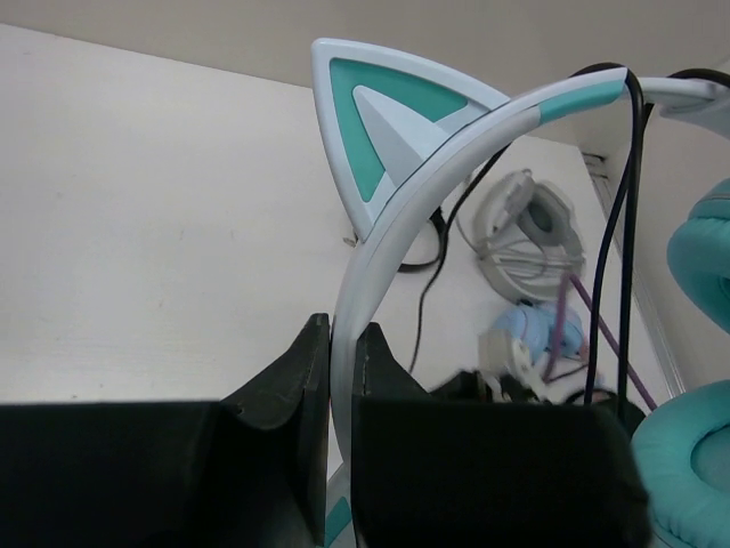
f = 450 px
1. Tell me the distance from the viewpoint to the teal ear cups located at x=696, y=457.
155 mm
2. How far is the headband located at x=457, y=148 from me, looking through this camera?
112 mm
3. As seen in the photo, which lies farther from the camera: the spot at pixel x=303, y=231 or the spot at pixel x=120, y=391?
the spot at pixel x=303, y=231
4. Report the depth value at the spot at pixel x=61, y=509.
30 mm
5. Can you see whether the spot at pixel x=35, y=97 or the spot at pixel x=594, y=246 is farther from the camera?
the spot at pixel x=594, y=246
